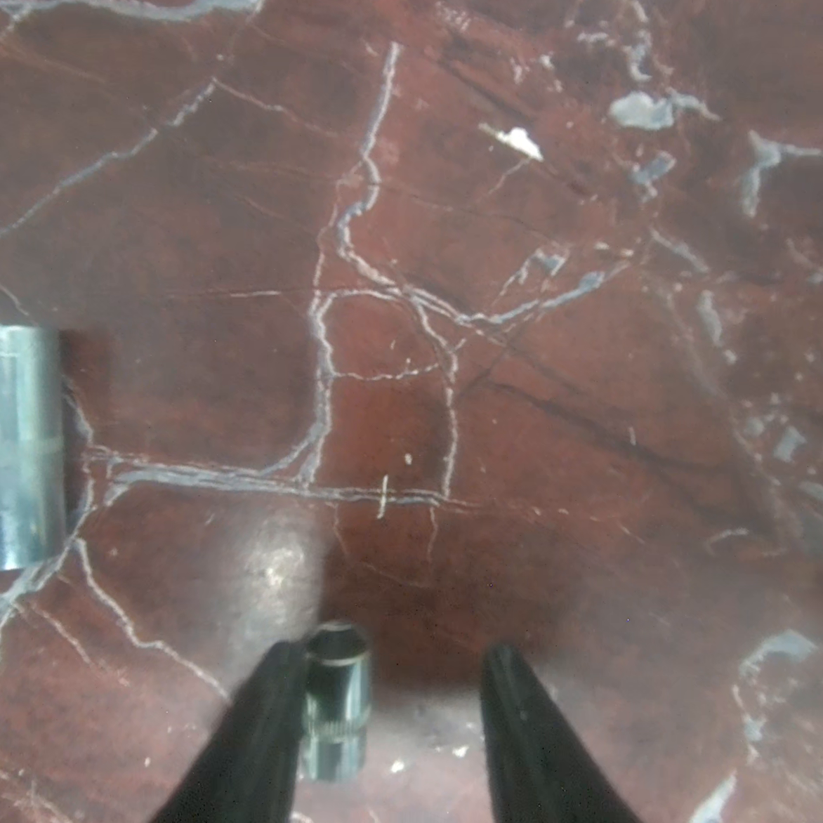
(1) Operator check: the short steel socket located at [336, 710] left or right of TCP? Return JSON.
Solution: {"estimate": "left"}
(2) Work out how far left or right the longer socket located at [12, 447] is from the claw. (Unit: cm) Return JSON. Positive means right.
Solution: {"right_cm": -7.9}
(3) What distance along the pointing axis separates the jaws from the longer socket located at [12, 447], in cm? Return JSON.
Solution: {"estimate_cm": 2.1}
